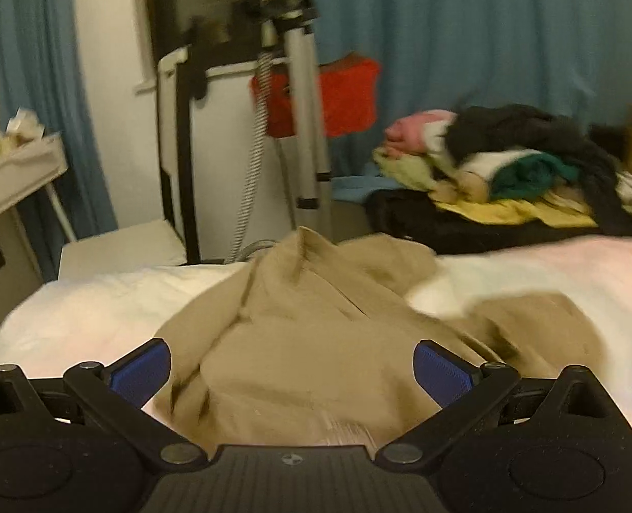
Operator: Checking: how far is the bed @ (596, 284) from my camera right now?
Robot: about 359 mm
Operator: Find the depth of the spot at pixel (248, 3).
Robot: about 578 mm
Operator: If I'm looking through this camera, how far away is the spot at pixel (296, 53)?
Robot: about 725 mm
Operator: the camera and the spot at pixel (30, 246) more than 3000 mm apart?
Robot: no
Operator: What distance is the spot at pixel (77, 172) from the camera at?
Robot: about 1380 mm
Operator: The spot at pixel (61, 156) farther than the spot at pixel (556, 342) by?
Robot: about 984 mm
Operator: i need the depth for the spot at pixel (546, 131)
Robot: about 873 mm
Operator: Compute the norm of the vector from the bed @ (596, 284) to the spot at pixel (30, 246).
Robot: about 2051 mm
